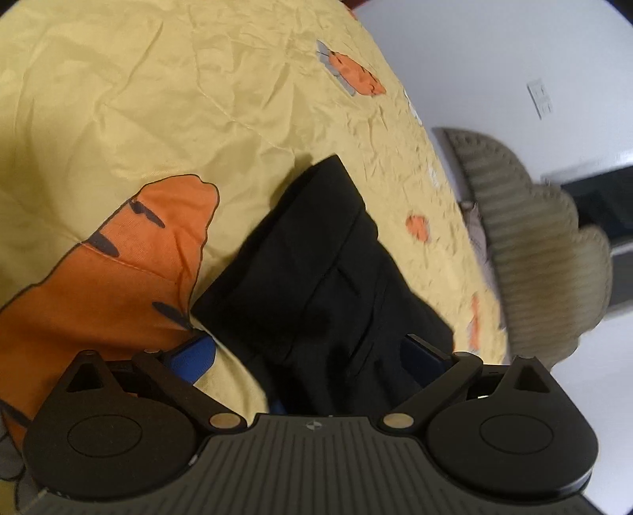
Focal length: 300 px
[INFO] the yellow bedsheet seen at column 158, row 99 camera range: 5.2 in
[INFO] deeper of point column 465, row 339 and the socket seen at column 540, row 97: The socket seen at column 540, row 97
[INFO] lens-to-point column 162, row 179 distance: 5.0 in
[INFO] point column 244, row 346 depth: 5.9 in
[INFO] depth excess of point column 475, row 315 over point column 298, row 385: 19.6 in
